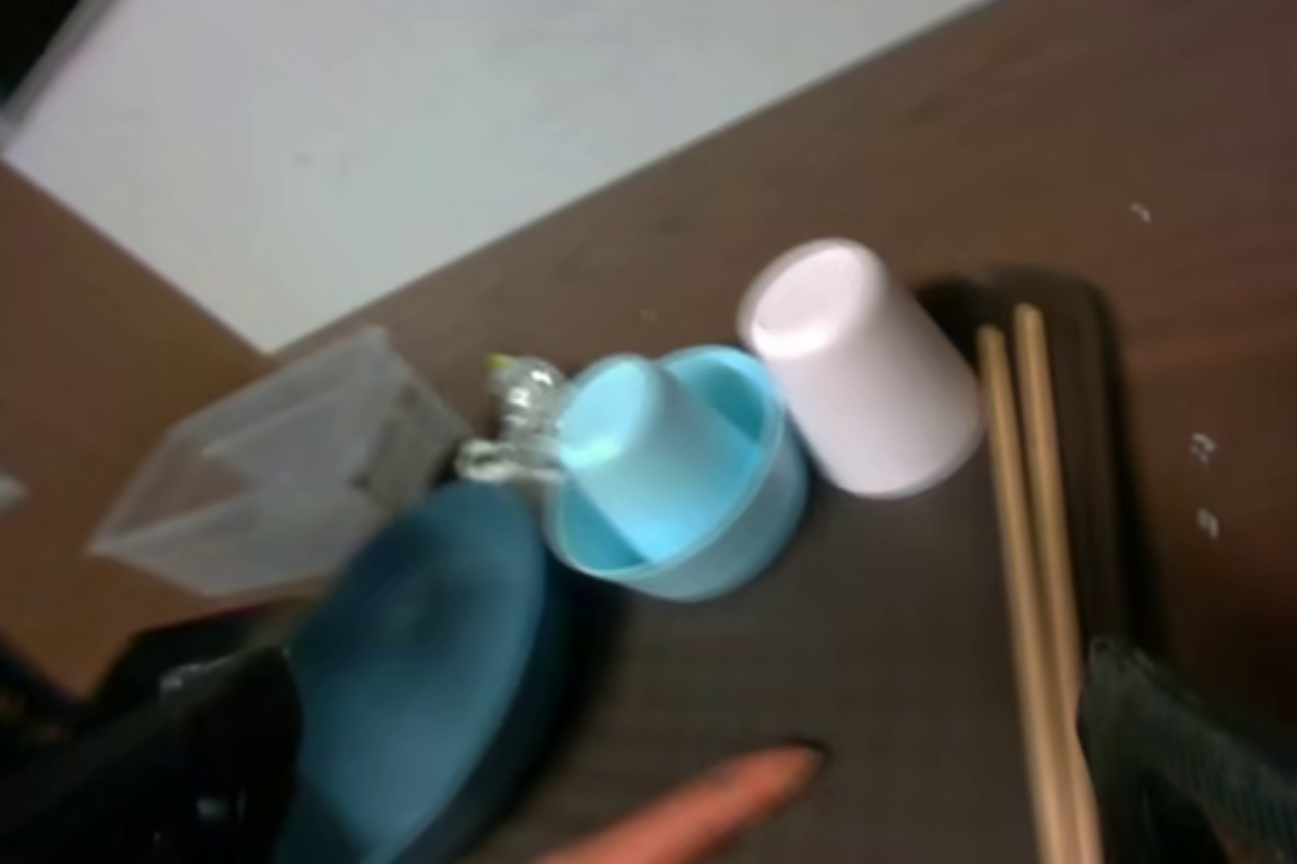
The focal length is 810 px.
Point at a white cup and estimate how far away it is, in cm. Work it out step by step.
Location: (867, 367)
Edge pixels: (795, 250), (935, 484)
Size in pixels = √((935 − 795)² + (484 − 250)²) = 273 px
Real size ≈ 10.6 cm
Depth = focal length × real size / size in pixels = 810 × 10.6 / 273 = 31.5 cm
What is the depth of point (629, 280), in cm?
56.6
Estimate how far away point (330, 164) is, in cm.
78.3
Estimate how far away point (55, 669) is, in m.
0.792
